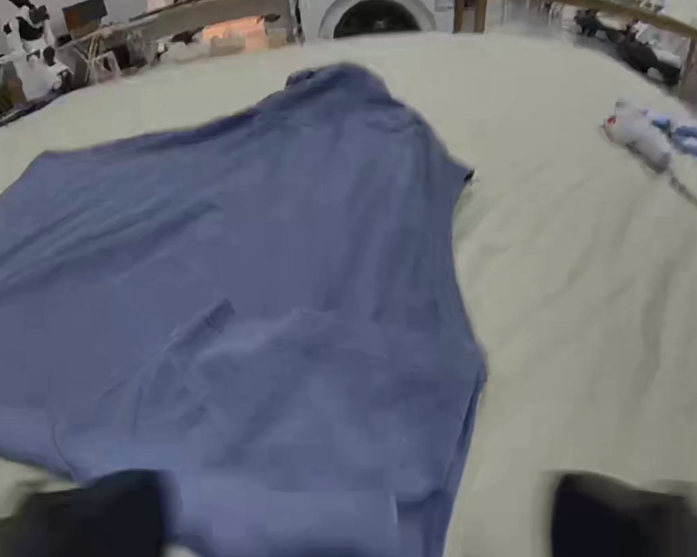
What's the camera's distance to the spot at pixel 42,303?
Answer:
27.4 centimetres
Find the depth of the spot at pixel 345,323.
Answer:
23.2 centimetres
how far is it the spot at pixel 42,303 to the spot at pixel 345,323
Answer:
27.2 centimetres
